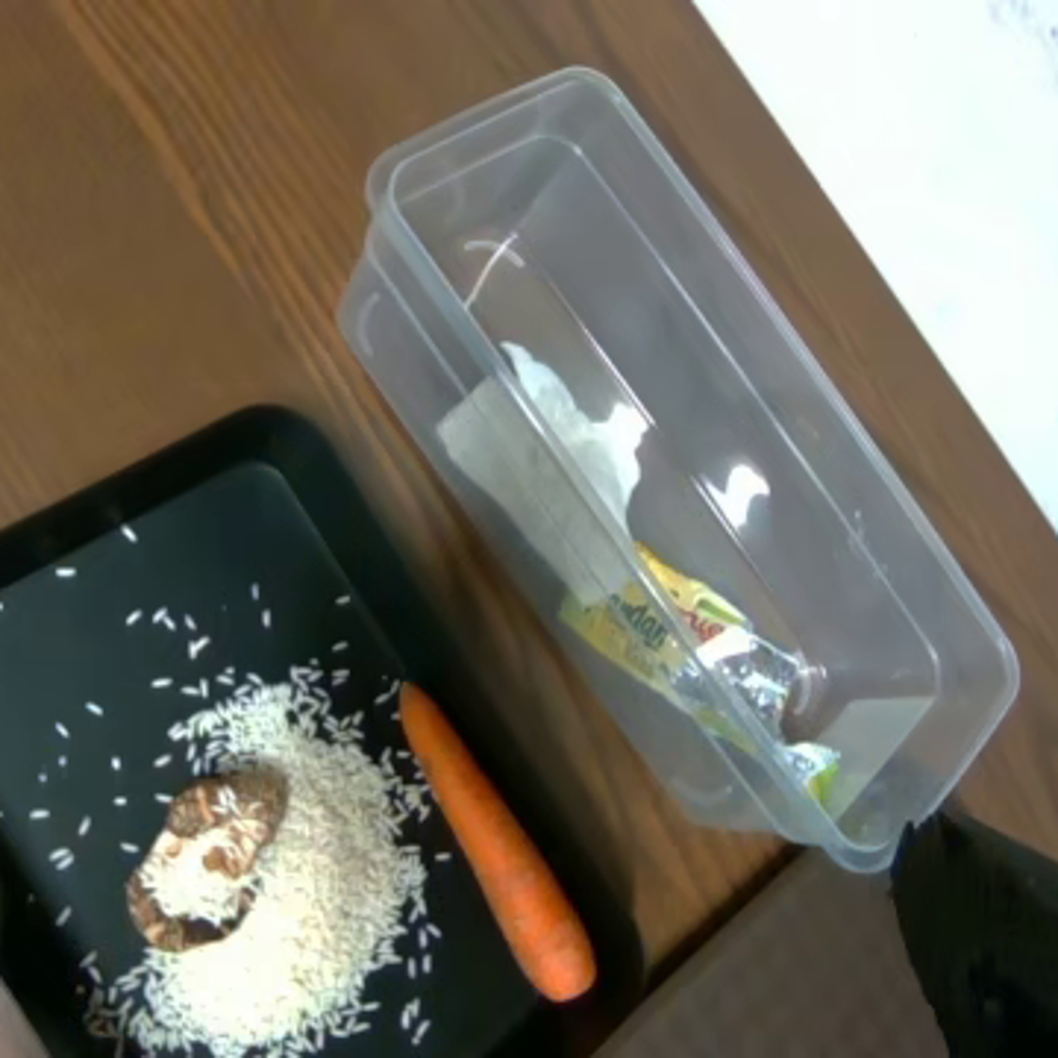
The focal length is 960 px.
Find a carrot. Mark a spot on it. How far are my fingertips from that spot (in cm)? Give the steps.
Where the fingertips would meet: at (441, 868), depth ≈ 9.5 cm
Carrot: at (539, 921), depth ≈ 36.8 cm
Ahead = object depth − fingertip depth = 36.8 − 9.5 = 27.3 cm
Right of the fingertips ≈ 3.5 cm
Down from the fingertips ≈ 11.7 cm
Distance = √(ahead² + right² + down²) = √(27.3² + 3.5² + 11.7²) = 29.9 cm
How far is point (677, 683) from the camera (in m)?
0.360
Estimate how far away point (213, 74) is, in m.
0.442
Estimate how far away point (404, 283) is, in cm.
35.4
